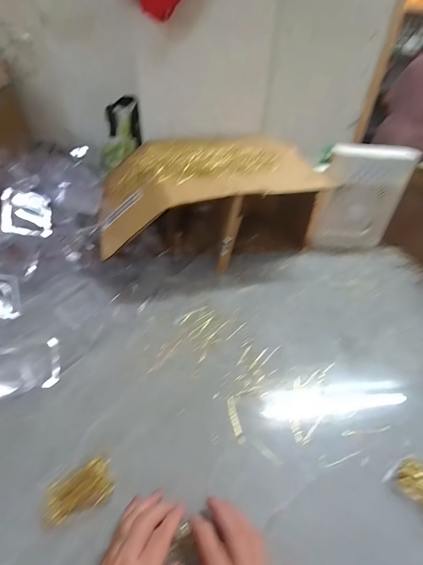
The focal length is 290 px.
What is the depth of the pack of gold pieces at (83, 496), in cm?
33.0
